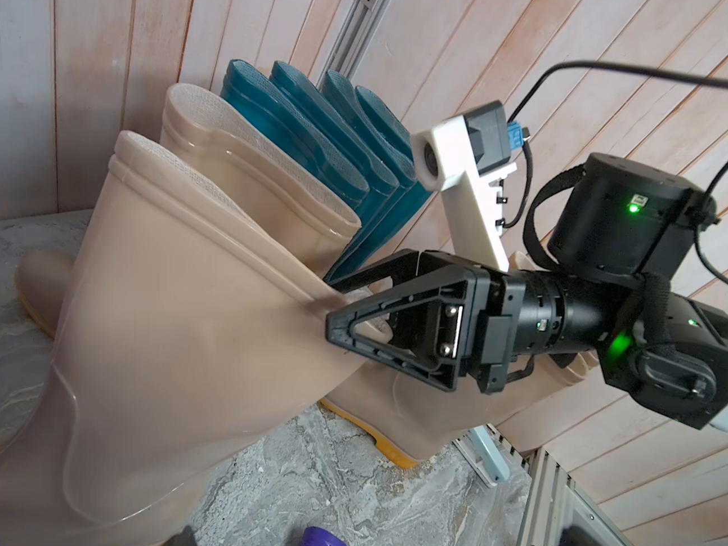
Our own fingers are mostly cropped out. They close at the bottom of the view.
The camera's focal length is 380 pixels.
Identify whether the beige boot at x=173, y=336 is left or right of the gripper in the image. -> left
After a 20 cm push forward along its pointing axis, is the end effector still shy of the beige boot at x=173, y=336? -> no
